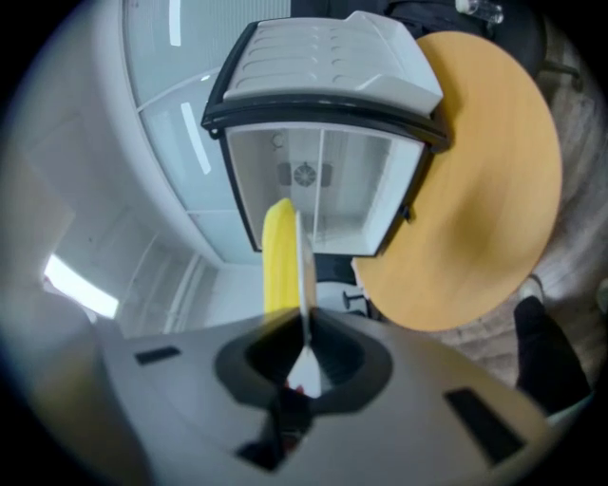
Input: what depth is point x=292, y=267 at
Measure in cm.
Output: 12.0
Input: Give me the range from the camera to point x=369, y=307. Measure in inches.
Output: 70.9
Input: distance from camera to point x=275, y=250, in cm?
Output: 12.2
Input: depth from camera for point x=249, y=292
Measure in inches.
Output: 77.8
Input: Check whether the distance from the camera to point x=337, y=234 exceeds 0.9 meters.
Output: no
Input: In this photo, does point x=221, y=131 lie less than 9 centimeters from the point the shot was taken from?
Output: no
